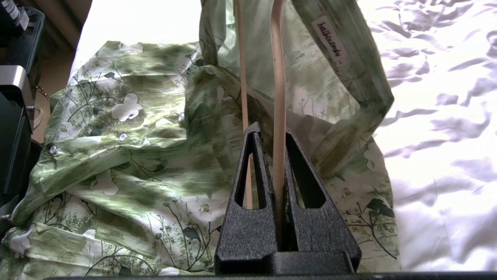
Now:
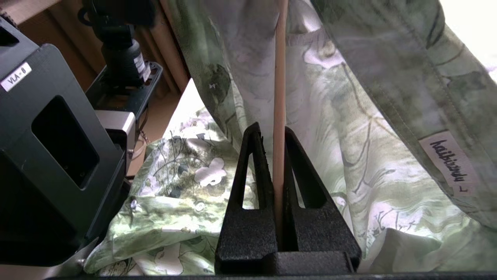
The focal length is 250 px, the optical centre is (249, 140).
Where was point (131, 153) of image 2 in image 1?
[31, 111]
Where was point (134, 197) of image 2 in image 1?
[52, 144]
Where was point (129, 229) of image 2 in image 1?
[55, 170]
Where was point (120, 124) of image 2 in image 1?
[9, 79]
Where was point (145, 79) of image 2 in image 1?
[24, 27]
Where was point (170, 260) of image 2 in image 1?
[105, 185]
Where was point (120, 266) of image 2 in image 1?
[55, 202]
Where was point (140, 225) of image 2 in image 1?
[66, 165]
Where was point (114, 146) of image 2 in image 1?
[9, 103]
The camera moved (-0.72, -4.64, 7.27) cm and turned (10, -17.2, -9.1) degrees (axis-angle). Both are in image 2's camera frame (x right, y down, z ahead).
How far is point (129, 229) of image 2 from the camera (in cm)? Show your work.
Match in image 1: (55, 170)
Lens distortion: small
With the camera's turn undone = (55, 170) rotated by (-10, 17.2, 9.1) degrees = (147, 185)
Disparity in y = 185 − 229 = -44 px
Pixels from centre = 185 − 140 = 45 px
Depth = (focal length × move down − pixels from centre × move ahead) / disparity = (250 × (-4.64) − 45 × 7.27) / (-44) = (-1160 − 327.15) / (-44) = -1487.15 / (-44) = 33.8 cm
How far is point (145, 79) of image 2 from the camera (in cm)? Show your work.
Match in image 1: (24, 27)
Lens distortion: small
With the camera's turn undone = (24, 27) rotated by (-10, 17.2, 9.1) degrees = (154, 69)
Disparity in y = 69 − 79 = -10 px
Pixels from centre = 69 − 140 = -71 px
Depth = (focal length × move down − pixels from centre × move ahead) / disparity = (250 × (-4.64) − (-71) × 7.27) / (-10) = (-1160 − (-516.17)) / (-10) = -643.83 / (-10) = 64.4 cm
